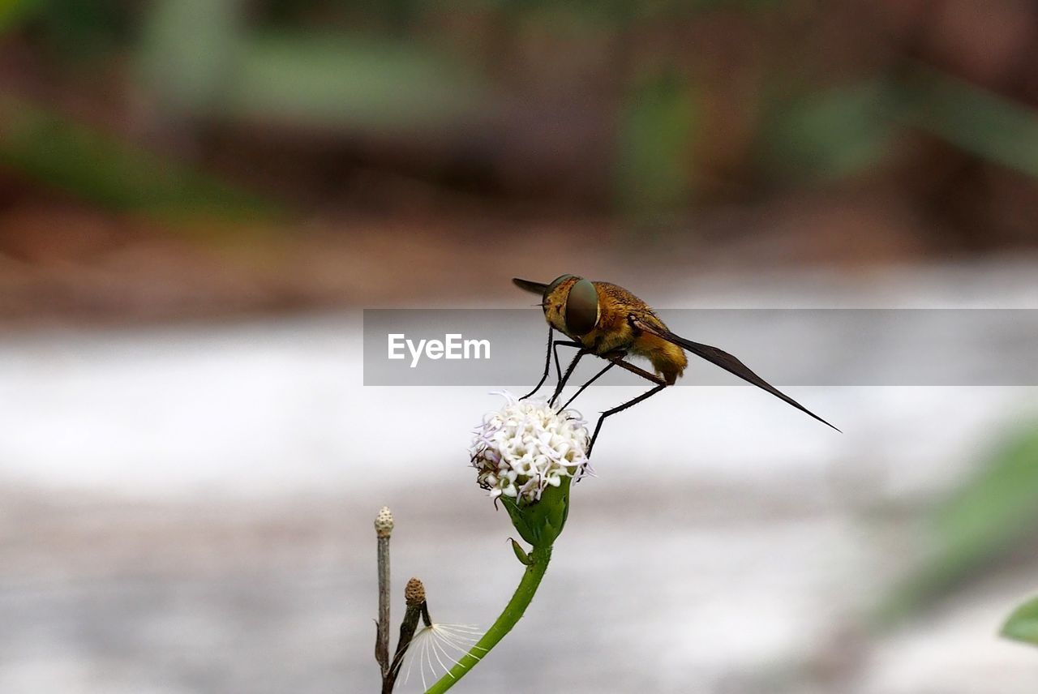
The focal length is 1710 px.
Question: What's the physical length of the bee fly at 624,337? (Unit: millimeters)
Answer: 19 mm.

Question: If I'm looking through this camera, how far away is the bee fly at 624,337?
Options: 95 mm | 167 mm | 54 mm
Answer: 95 mm

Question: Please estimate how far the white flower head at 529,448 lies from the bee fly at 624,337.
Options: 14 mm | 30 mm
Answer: 14 mm

